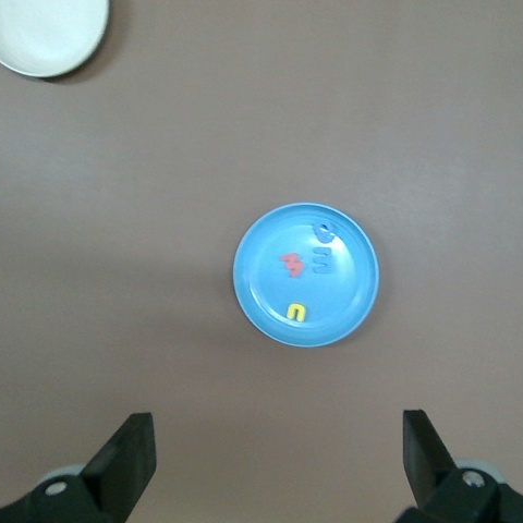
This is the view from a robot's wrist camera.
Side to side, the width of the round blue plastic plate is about 20 centimetres.
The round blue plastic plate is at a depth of 59 centimetres.
